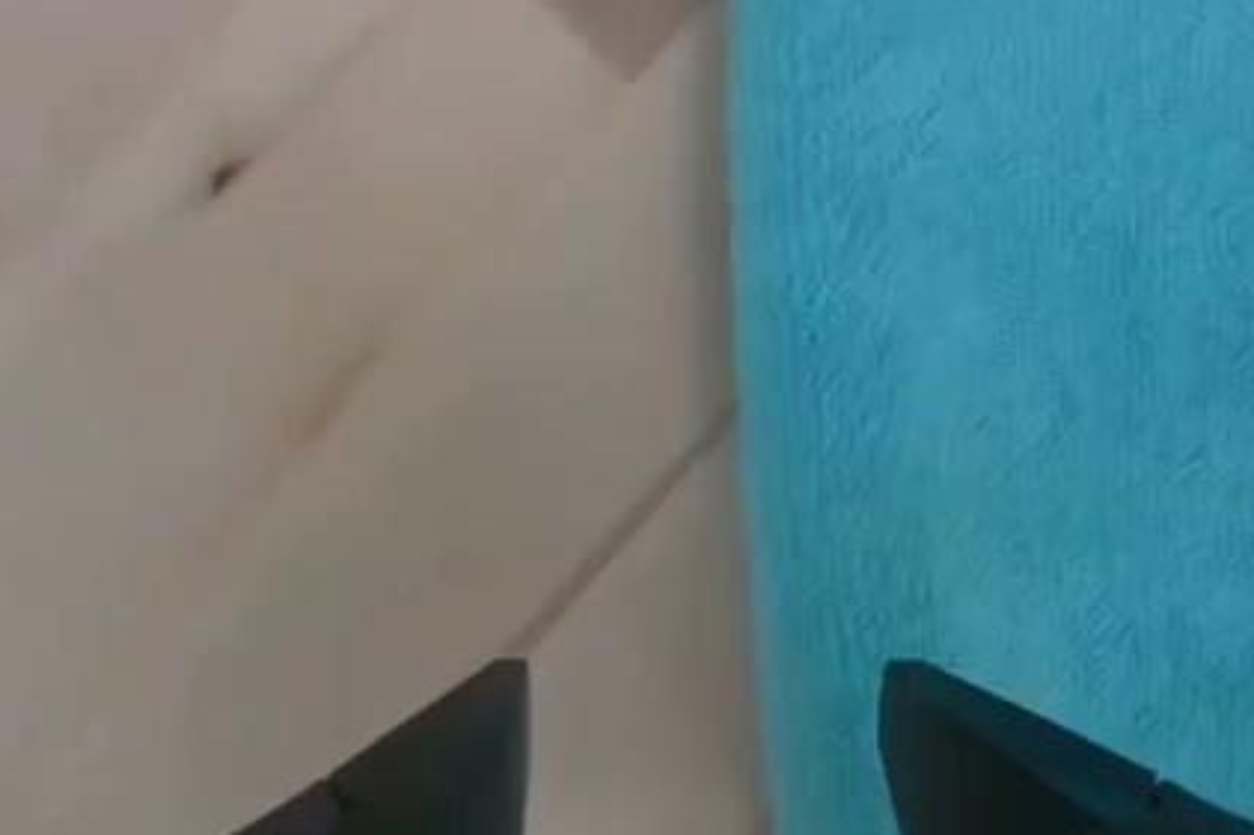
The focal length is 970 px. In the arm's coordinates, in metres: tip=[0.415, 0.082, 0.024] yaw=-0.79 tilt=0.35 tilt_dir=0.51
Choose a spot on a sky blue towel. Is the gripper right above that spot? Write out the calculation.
Sky blue towel: pixel (1151, 221)
Going straight down, the gripper lands at: (665, 648)
Gap right in the image ≈ 0.073 m
Gap up in the image ≈ 0.065 m
Image right, in the arm's axes = (cos(yaw), sin(yaw)) = (cos(-0.79), sin(-0.79)) = (0.704, -0.710)
Image up, in the arm's axes = (-sin(yaw), cos(yaw)) = (0.710, 0.704)
Move = gap right × image right + gap up × image up = 0.073 × (0.704, -0.710) + 0.065 × (0.710, 0.704) = (0.098, -0.006) m
Goal = tip + move = (0.415, 0.082) + (0.098, -0.006) = (0.513, 0.076) m
Distance to move = √(0.098² + (-0.006)²) = 0.098 m
Lined up (within 0.02 m)? 0.098 ≥ 0.02, so no
